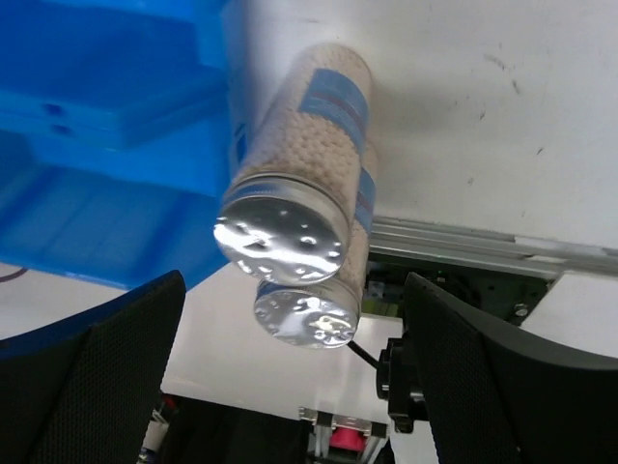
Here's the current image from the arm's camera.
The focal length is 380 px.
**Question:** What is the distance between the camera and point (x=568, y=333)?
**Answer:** 40.7 cm

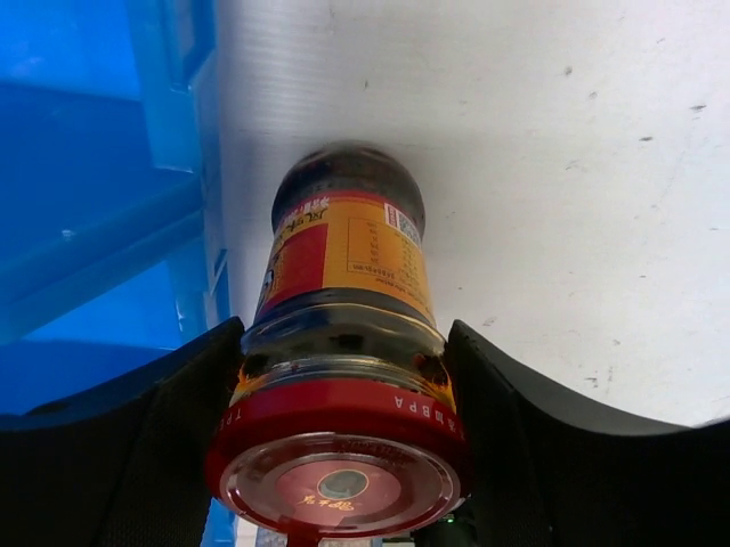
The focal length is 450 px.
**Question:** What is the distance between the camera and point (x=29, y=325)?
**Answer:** 11.5 cm

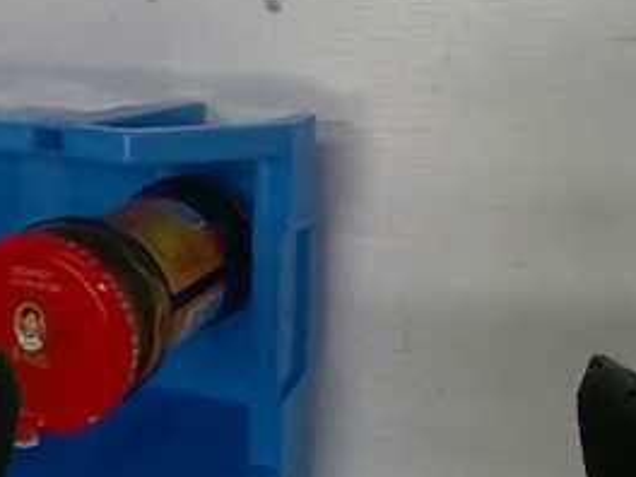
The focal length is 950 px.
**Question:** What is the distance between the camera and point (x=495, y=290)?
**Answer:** 39.4 cm

